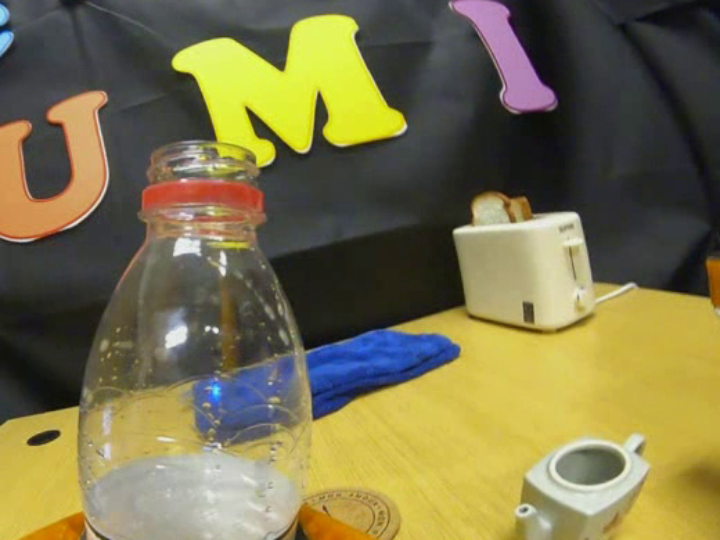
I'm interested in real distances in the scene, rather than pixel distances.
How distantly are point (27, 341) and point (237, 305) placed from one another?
697 millimetres

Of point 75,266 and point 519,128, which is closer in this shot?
point 75,266

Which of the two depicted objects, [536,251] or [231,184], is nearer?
[231,184]

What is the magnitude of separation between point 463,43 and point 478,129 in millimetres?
205

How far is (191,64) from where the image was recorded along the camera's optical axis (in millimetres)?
636

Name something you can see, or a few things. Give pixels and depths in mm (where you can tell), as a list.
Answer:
- white teapot (580, 501)
- water bottle (195, 436)
- round coaster (353, 513): 235 mm

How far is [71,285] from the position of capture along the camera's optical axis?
577 millimetres

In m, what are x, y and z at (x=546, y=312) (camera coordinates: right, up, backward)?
(0.244, -0.049, -0.534)

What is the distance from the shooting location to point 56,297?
56.8 centimetres

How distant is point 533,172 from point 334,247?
42.5 centimetres

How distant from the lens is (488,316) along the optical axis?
0.64 metres

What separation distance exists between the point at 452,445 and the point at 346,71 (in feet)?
2.13

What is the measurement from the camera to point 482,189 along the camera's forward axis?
0.74m

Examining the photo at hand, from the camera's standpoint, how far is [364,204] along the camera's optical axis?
678 mm

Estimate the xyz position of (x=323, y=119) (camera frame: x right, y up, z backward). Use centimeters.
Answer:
(-4.1, 27.1, -67.6)

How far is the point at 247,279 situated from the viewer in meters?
0.10

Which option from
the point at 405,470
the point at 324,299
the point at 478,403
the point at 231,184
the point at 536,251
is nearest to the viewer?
the point at 231,184

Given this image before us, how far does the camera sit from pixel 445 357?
19.85 inches
